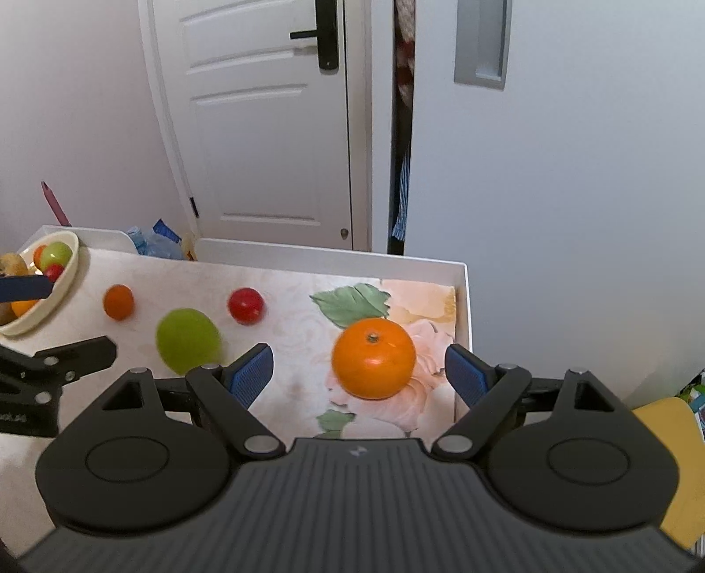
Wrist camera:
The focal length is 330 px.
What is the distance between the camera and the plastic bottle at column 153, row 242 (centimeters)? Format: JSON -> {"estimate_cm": 94.3}
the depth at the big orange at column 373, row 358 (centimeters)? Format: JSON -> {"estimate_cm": 20.5}
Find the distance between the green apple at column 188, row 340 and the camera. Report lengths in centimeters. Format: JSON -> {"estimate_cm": 21.1}
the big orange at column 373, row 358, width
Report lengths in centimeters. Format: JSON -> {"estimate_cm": 5.8}
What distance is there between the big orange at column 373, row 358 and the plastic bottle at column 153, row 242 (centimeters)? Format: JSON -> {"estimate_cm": 102.1}
